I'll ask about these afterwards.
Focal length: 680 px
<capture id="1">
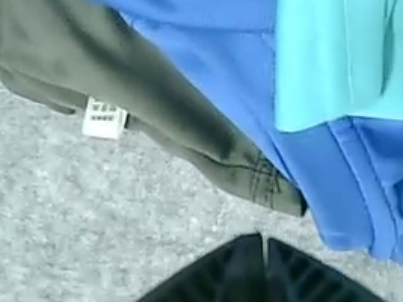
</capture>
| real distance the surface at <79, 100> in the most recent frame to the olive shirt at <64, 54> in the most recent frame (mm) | 28 |
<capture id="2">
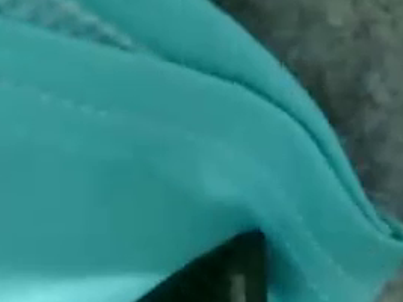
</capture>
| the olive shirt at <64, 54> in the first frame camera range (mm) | 227 |
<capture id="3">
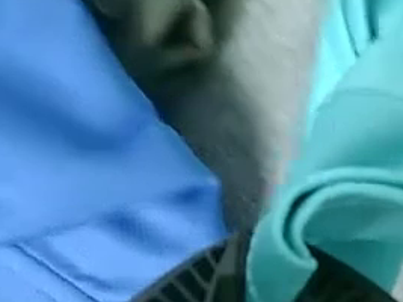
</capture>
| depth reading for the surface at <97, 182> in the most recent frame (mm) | 205 |
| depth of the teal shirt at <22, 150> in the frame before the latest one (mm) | 107 |
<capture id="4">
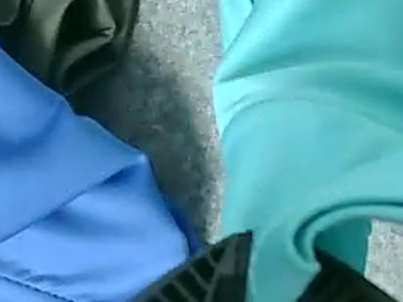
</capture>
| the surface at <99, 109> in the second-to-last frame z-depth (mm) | 209 |
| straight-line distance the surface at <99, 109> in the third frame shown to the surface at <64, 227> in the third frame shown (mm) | 36 |
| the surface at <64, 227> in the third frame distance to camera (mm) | 208 |
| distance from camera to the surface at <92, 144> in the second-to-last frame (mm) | 207 |
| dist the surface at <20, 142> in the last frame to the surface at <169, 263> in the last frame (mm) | 62 |
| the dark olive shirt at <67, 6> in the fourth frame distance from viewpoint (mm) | 230 |
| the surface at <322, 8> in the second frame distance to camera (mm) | 98 |
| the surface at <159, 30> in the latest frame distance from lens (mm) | 255 |
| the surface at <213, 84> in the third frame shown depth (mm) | 255 |
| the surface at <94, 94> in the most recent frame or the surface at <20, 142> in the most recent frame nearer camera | surface at <20, 142> in the most recent frame |
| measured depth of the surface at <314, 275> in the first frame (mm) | 116 |
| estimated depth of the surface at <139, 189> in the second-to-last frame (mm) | 207 |
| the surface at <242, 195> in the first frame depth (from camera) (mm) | 244 |
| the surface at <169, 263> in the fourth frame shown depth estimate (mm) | 235 |
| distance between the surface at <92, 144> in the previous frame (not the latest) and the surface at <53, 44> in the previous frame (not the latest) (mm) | 31 |
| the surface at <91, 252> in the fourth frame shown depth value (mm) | 228 |
